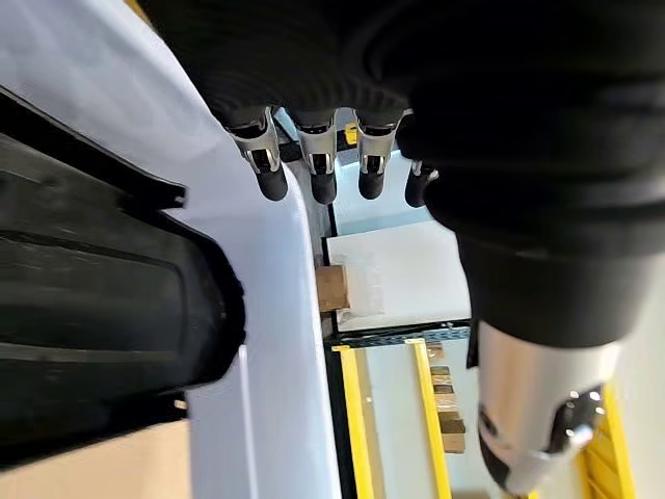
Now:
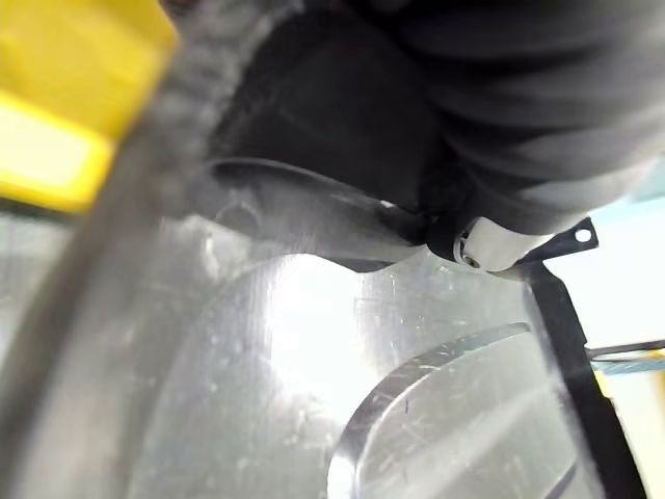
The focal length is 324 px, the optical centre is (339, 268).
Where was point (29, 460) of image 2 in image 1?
out of view
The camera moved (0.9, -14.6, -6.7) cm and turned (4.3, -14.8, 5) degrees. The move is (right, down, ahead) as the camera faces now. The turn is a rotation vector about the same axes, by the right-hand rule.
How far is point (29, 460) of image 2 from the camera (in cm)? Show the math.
Same point in image 1: out of view, so can't triangulate
Depth by eye ≈ 10.8 cm
